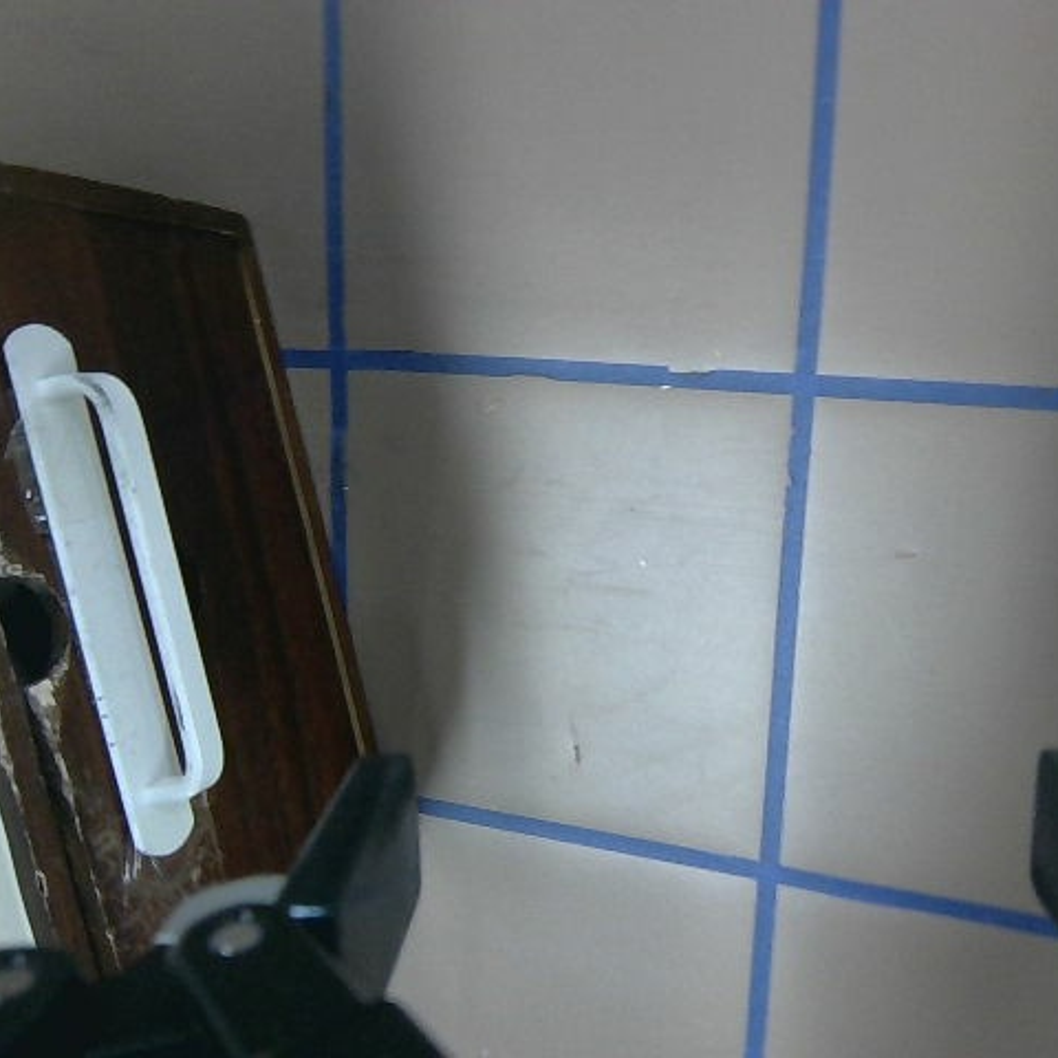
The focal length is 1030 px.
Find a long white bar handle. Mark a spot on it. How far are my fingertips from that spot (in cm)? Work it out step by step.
Where the fingertips would meet: pixel (722, 775), depth: about 15.9 cm
Long white bar handle: pixel (54, 395), depth: about 37.5 cm
Ahead = object depth - fingertip depth = 37.5 - 15.9 = 21.6 cm
Right of the fingertips: about -22.8 cm
Down from the fingertips: about -8.6 cm
Straight-line distance = sqrt(ahead^2 + right^2 + down^2) = sqrt(21.6^2 + (-22.8)^2 + (-8.6)^2) = 32.6 cm
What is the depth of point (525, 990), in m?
0.557
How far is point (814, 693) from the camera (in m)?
0.480
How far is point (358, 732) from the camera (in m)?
0.536
